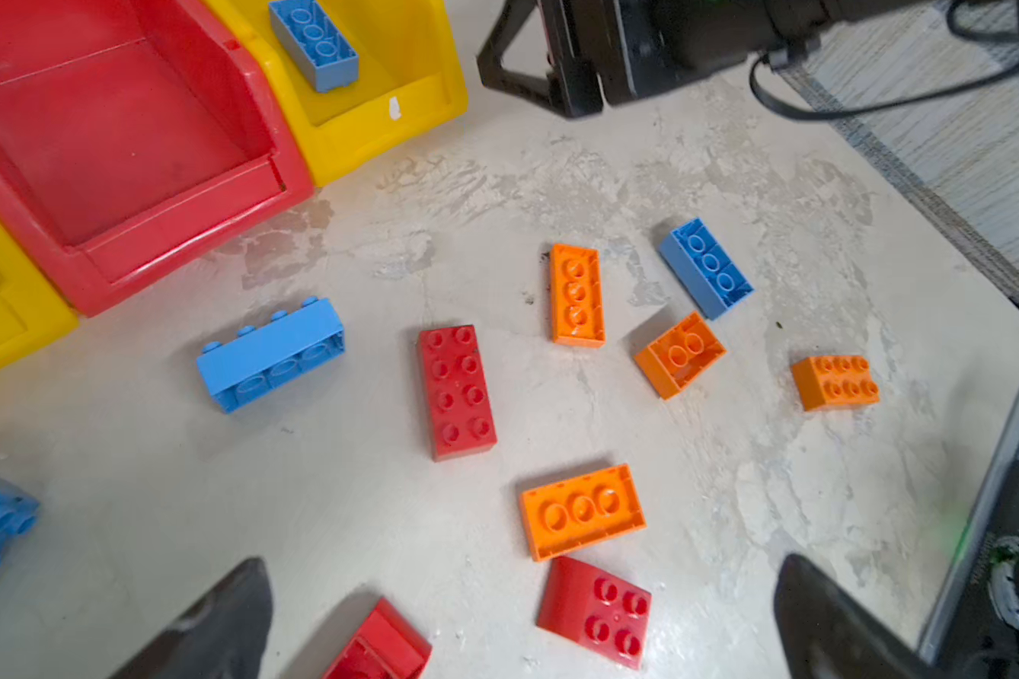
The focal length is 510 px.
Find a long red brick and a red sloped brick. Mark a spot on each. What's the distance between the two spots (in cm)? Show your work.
Long red brick: pixel (457, 390), depth ≈ 27.1 cm
Red sloped brick: pixel (594, 610), depth ≈ 24.3 cm
Offset across the image ≈ 11.6 cm
Depth offset = 27.1 - 24.3 = 2.8 cm
Total distance = sqrt(offset across the image^2 + depth offset^2) = sqrt(11.6^2 + 2.8^2) = 11.9 cm
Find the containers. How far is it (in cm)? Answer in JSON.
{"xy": [80, 82], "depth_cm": 30.0}
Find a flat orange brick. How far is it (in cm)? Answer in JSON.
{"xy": [582, 509], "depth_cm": 27.2}
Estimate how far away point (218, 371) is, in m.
0.231
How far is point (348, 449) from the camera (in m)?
0.261
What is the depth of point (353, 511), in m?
0.249
